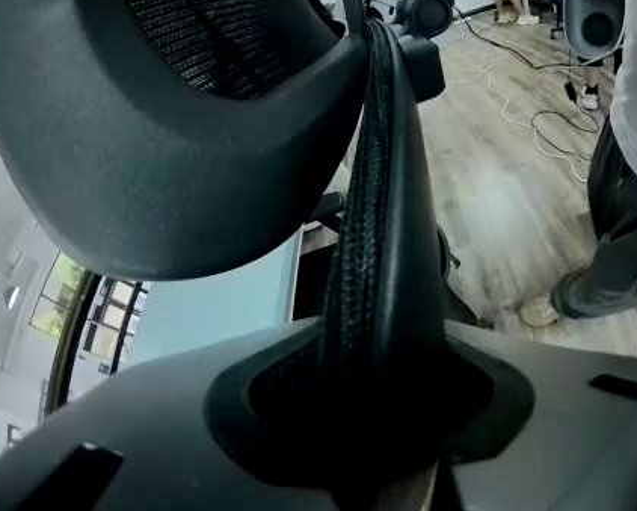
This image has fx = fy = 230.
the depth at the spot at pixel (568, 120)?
0.81 metres
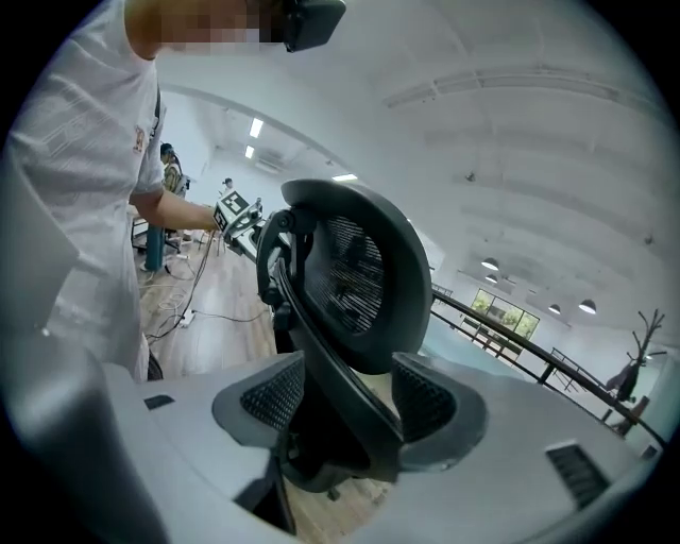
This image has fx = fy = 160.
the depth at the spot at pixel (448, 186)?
3.53 metres
